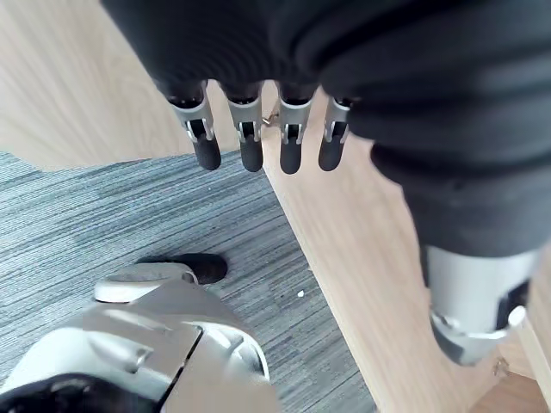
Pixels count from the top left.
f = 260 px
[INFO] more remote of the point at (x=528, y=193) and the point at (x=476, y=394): The point at (x=476, y=394)
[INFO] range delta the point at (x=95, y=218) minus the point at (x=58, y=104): 22 cm
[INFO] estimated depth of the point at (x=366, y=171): 64 cm
